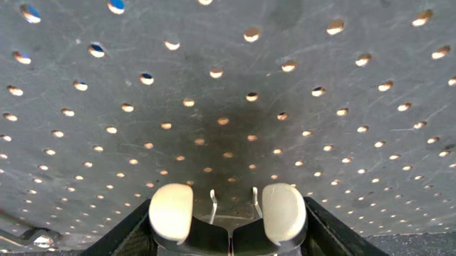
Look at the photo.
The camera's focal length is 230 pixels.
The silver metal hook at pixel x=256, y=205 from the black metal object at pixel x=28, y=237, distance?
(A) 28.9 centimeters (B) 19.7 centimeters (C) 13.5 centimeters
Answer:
B
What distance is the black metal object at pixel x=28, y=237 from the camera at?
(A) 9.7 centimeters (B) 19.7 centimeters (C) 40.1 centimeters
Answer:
B
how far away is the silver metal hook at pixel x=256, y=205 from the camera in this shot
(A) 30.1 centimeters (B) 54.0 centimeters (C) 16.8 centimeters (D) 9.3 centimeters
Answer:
C
